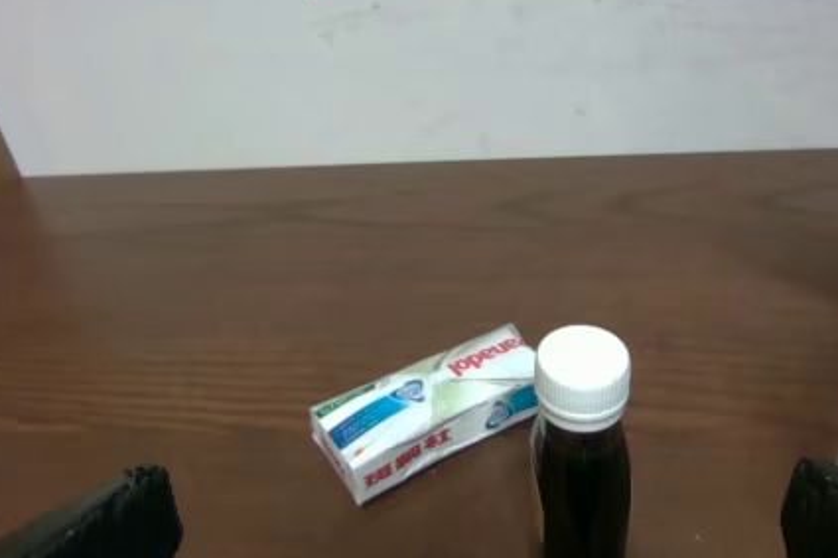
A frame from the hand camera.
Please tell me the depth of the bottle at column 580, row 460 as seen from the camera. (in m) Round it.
0.20 m
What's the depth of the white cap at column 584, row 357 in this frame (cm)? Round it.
20 cm
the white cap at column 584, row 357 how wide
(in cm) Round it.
3 cm
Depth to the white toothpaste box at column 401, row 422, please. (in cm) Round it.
29 cm
